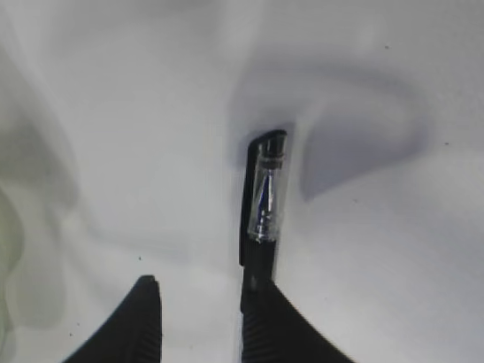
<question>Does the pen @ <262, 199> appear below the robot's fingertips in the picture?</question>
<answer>nope</answer>
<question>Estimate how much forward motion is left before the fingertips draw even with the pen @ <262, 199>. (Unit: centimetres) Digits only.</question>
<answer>3.4</answer>
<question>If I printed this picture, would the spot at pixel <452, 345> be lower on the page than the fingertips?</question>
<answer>yep</answer>
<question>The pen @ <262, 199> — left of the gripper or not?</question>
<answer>nope</answer>
